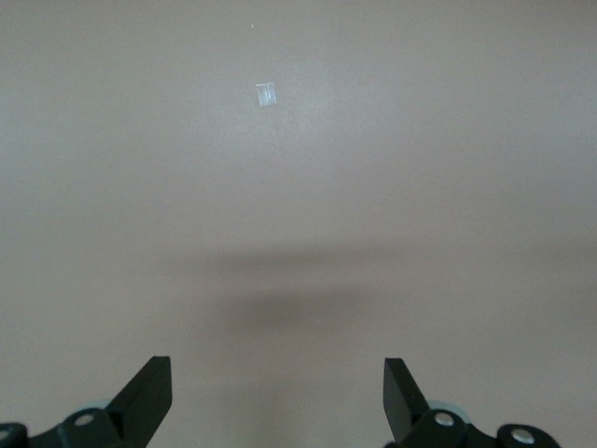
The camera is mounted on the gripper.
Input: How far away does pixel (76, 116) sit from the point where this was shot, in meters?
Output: Around 0.517 m
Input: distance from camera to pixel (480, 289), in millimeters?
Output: Around 565 mm
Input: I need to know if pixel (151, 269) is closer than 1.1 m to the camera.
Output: Yes
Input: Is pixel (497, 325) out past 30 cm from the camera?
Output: Yes
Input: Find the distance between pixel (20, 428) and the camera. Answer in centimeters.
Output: Around 9.9 cm
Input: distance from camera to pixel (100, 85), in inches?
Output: Around 20.1 in
